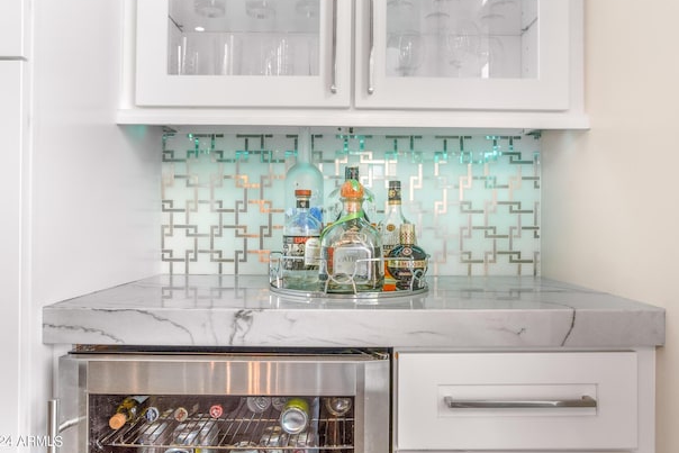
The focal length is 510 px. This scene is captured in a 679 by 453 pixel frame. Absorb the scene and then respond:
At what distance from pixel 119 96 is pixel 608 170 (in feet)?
3.80

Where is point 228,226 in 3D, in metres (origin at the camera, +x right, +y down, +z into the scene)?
(-0.33, 0.00, 1.52)

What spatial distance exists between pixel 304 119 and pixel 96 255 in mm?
561

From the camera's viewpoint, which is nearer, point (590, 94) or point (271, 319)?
point (271, 319)

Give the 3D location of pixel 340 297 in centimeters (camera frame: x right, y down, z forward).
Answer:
(0, 15, 106)

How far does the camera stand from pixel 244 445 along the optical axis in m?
0.93

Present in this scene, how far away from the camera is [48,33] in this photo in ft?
3.01

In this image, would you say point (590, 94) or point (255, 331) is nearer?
point (255, 331)

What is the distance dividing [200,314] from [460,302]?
50 centimetres

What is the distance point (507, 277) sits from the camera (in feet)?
4.93

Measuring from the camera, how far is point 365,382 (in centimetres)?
89

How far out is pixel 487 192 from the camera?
152 cm

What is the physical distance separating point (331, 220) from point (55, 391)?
2.62 ft

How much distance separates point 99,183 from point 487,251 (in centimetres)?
107

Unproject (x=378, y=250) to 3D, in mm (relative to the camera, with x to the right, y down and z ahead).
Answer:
(88, 54, 1154)

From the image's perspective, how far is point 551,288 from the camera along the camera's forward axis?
4.04 ft

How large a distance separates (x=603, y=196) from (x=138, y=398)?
3.55 ft

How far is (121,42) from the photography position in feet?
4.03

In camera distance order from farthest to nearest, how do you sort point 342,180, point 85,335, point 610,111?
point 342,180 → point 610,111 → point 85,335

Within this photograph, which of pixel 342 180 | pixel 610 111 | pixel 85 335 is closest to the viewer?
pixel 85 335

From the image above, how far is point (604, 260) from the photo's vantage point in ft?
3.80

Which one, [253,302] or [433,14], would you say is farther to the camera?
[433,14]

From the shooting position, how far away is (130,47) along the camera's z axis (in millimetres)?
1235
